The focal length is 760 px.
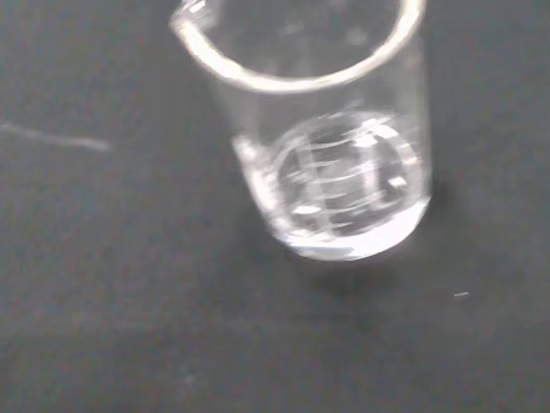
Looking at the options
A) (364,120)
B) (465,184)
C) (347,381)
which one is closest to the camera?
(364,120)

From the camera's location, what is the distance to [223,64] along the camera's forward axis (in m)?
0.221

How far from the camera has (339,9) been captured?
0.845 ft

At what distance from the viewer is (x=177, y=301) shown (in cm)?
28.4

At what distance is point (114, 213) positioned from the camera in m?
0.314

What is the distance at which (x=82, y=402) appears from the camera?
268 mm

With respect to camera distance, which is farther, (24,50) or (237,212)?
(24,50)

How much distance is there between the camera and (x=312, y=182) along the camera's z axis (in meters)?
0.248

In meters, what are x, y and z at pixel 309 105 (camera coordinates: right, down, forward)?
(0.010, -0.029, 0.215)

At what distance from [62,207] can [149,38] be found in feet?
0.336

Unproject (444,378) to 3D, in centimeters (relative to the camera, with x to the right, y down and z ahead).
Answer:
(5.5, 5.6, 24.7)

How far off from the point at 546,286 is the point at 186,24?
0.149 m

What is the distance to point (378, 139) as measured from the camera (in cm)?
23.7

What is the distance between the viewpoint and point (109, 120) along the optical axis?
347 mm

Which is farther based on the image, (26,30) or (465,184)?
(26,30)

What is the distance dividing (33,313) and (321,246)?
4.39 inches

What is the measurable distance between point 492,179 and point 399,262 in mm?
51

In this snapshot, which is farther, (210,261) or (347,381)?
(210,261)

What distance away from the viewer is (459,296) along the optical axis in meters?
0.263

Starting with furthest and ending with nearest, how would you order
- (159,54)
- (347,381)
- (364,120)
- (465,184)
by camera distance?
1. (159,54)
2. (465,184)
3. (347,381)
4. (364,120)

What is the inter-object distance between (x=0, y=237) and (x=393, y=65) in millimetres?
185

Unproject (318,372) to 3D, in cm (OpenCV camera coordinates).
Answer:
(1.5, 5.6, 25.7)

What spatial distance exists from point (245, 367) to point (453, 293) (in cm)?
7.6
